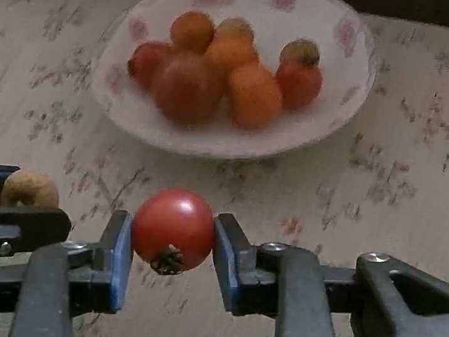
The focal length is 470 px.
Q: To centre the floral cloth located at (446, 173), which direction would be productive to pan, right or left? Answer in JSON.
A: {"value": "right"}
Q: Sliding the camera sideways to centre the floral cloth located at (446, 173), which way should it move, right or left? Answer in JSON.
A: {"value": "right"}
